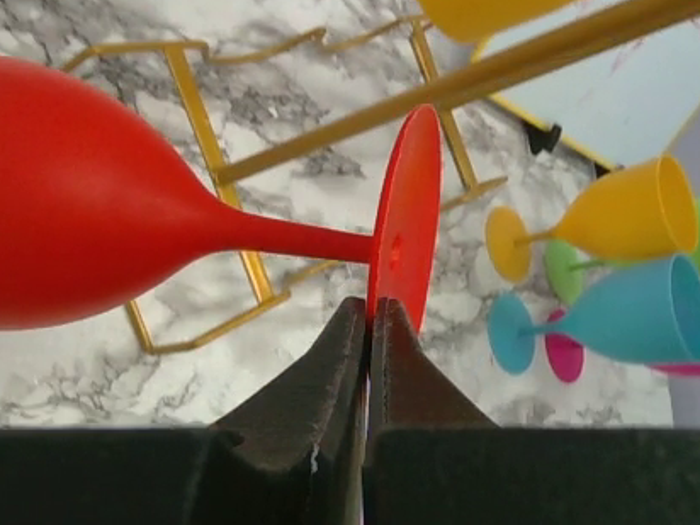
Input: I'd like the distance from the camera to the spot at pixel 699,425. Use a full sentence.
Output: The spot at pixel 699,425 has a depth from the camera of 0.834 meters.
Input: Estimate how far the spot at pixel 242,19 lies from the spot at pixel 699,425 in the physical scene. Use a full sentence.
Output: The spot at pixel 242,19 lies at a distance from the spot at pixel 699,425 of about 0.750 meters.
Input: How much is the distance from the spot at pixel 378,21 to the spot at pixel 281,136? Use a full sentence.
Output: The Euclidean distance from the spot at pixel 378,21 to the spot at pixel 281,136 measures 0.172 meters.
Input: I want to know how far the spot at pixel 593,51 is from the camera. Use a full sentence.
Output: Looking through the camera, the spot at pixel 593,51 is about 0.223 meters away.
